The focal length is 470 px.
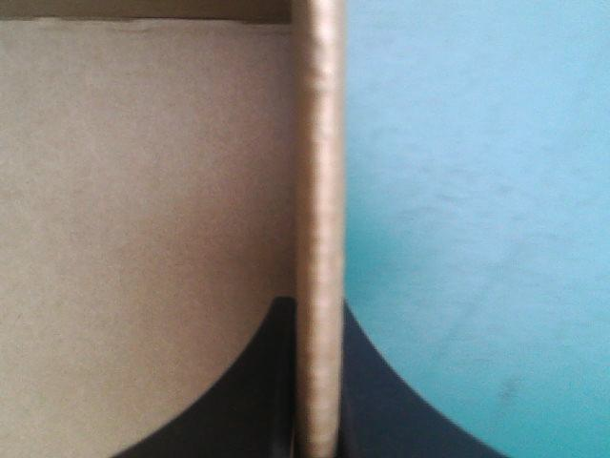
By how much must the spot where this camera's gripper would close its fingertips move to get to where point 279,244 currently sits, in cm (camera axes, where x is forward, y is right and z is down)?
(3.2, -0.9, -2.0)

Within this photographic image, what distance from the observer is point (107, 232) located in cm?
15.5

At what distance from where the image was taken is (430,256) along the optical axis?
17.1cm

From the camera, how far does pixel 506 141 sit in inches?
6.52

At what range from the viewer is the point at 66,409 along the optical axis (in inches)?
6.72

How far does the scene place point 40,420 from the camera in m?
0.172

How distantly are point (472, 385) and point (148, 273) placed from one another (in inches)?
4.92

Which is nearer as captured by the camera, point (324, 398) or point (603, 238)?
point (324, 398)

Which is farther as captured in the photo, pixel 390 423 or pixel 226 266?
pixel 226 266

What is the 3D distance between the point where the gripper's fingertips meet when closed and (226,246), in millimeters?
47

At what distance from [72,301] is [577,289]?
178 mm

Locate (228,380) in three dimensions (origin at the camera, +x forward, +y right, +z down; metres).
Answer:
(0.080, -0.013, 0.029)

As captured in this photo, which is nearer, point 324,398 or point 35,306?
point 324,398

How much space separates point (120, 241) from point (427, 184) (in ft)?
0.351

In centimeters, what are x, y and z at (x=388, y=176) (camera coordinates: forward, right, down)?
(16.8, 3.0, -1.1)

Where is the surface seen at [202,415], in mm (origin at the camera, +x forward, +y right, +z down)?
(69, -15, 30)

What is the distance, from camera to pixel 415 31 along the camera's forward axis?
0.528 feet

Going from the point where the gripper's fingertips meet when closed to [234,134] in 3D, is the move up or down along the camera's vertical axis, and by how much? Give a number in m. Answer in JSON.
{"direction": "up", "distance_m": 0.055}

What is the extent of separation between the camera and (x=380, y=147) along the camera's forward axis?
166mm

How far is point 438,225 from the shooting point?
0.558 feet

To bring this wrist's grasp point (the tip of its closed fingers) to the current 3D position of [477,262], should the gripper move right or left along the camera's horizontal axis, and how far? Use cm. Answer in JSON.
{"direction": "right", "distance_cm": 6.2}

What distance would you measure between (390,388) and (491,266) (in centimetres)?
10.8

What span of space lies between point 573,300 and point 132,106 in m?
0.167

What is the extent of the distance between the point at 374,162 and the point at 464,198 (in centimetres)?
3.5

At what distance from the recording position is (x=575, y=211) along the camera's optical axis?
16.9 centimetres
